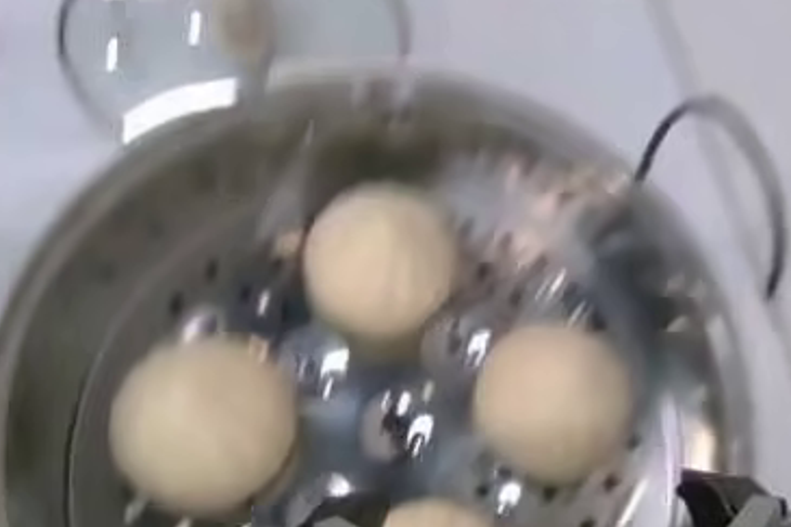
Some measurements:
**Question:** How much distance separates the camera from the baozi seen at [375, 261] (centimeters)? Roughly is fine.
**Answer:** Close to 33 centimeters.

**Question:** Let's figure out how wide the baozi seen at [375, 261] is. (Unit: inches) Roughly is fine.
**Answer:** It measures about 3 inches.

